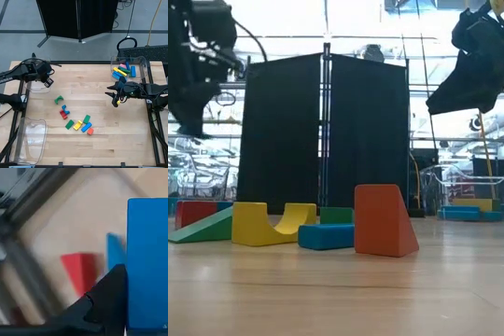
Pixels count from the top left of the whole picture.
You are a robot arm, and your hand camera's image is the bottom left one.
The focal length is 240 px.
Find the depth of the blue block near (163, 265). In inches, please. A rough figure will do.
3 in.
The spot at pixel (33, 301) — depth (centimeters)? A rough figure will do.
30 cm.
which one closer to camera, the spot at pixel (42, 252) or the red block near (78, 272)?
The red block near (78, 272).
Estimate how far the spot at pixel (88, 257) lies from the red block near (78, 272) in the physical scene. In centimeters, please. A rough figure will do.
2 cm.
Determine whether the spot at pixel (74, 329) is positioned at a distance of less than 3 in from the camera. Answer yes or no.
Yes.
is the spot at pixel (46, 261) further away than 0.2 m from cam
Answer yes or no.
Yes.
